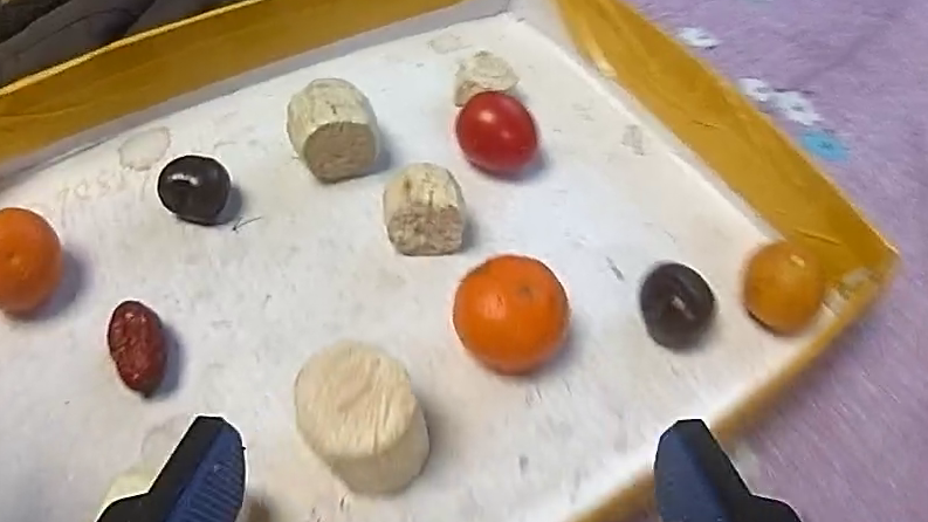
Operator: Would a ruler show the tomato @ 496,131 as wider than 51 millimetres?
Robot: No
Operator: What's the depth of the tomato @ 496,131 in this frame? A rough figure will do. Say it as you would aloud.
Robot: Two hundred sixty-one millimetres
